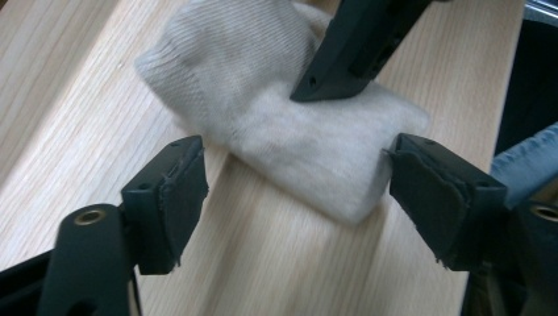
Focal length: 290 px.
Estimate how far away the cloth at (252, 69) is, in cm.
8.3
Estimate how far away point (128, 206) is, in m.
0.06
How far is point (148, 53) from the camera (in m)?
0.08
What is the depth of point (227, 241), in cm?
10.6
